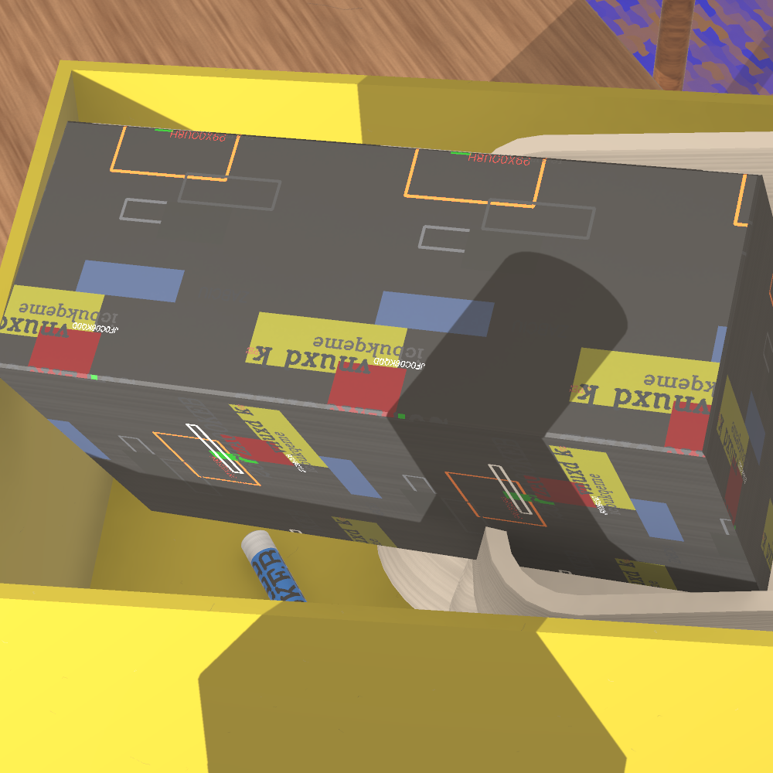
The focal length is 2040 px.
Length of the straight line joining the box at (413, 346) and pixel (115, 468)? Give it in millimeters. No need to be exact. ~122 millimetres
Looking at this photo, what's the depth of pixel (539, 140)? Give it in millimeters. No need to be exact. ~556 millimetres
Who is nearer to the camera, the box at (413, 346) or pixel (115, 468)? the box at (413, 346)
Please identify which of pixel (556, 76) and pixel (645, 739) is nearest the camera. pixel (645, 739)
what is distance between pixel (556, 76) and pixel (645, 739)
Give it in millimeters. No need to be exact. ~437 millimetres
